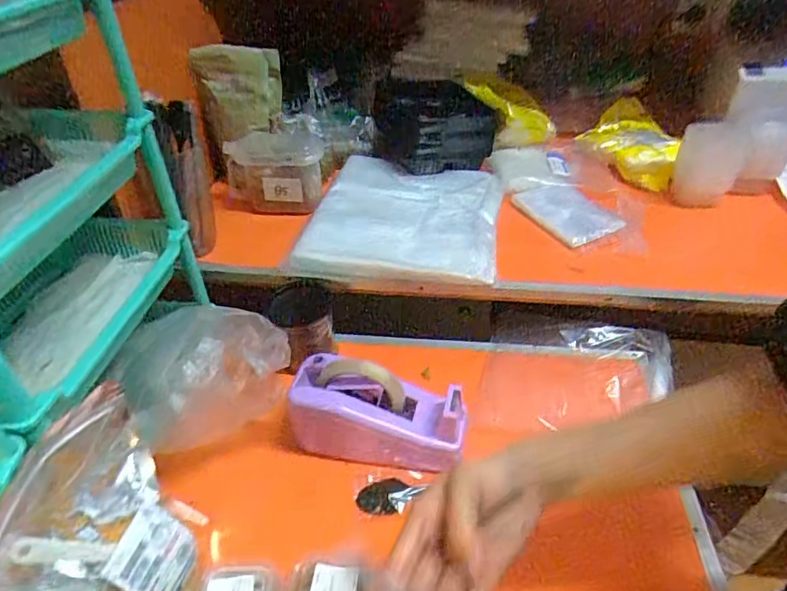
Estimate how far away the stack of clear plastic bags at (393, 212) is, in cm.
78.5
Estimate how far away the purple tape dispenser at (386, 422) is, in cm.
58.4
